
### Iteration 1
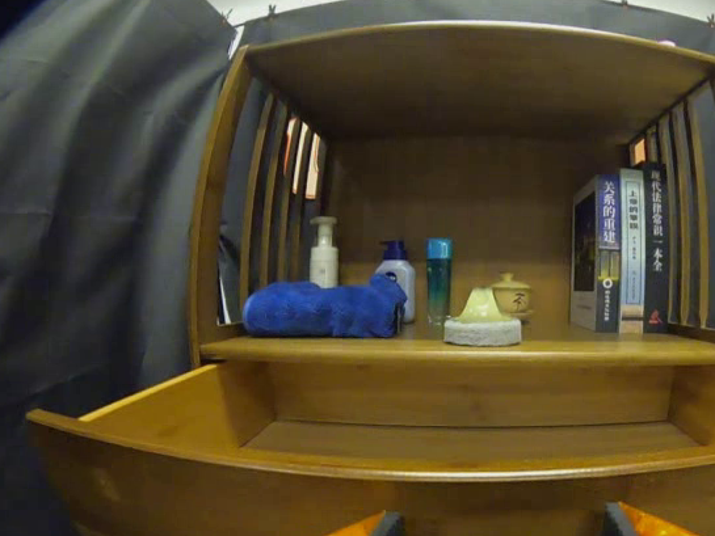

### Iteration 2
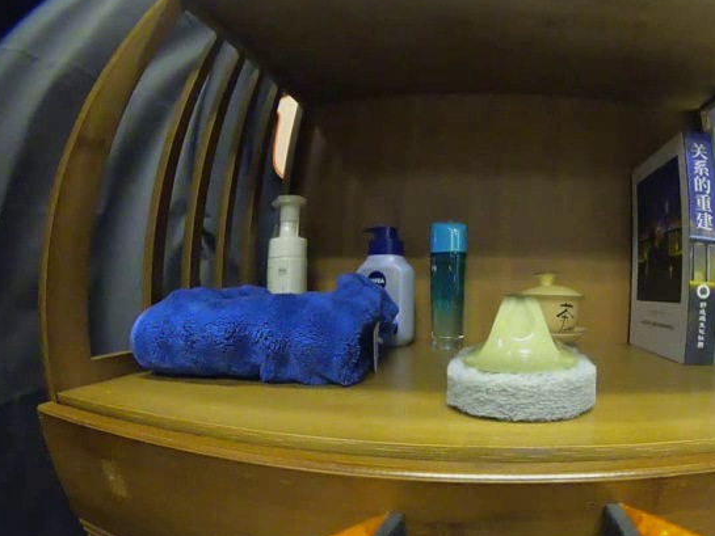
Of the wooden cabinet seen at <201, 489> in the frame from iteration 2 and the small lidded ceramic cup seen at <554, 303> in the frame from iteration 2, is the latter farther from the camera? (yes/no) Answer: yes
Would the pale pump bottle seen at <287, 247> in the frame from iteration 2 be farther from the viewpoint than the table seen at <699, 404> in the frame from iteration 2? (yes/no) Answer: yes
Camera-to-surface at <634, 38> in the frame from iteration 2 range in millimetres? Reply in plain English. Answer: The camera sees the surface at <634, 38> in the frame from iteration 2 at a depth of 350 mm.
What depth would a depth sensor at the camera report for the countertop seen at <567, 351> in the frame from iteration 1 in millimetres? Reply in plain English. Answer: The camera depth at the countertop seen at <567, 351> in the frame from iteration 1 is 338 mm.
